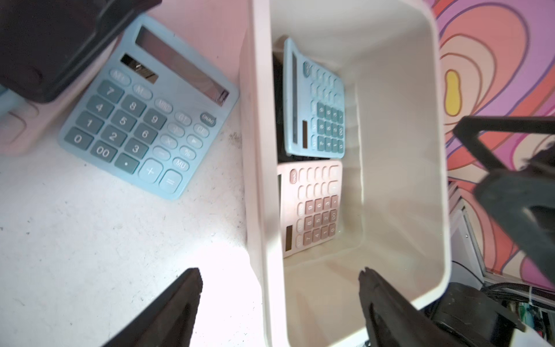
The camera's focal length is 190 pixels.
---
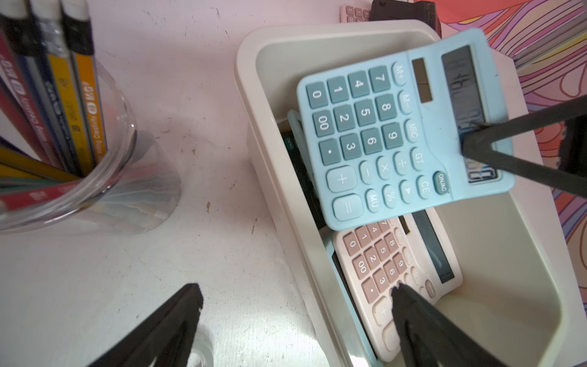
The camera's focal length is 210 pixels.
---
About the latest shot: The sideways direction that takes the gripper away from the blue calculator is left.
